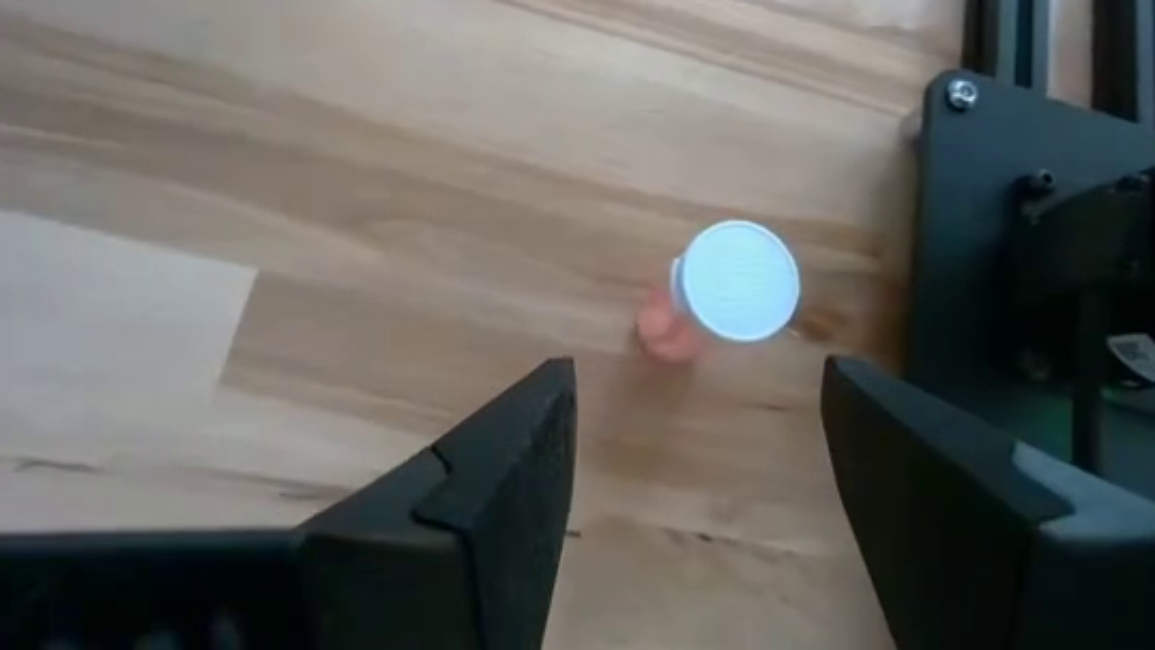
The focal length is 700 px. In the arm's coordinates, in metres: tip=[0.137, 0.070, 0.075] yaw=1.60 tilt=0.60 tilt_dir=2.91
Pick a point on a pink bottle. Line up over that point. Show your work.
Pink bottle: pixel (724, 299)
Where the gripper would land: (623, 399)
Error right in the picture ≈ 0.013 m
Error up in the picture ≈ 0.020 m
Picture right, in the arm's axes = (cos(yaw), sin(yaw)) = (cos(1.60), sin(1.60)) = (-0.029, 1.000)
Picture up, in the arm's axes = (-sin(yaw), cos(yaw)) = (-1.000, -0.029)
Move = error right × picture right + error up × picture up = 0.013 × (-0.029, 1.000) + 0.020 × (-1.000, -0.029) = (-0.020, 0.012) m
New position = tip + move = (0.137, 0.070) + (-0.020, 0.012) = (0.117, 0.082) m
Distance to move = √((-0.020)² + 0.012²) = 0.023 m
Lined up already (within 0.02 m)? 0.023 ≥ 0.02, so no
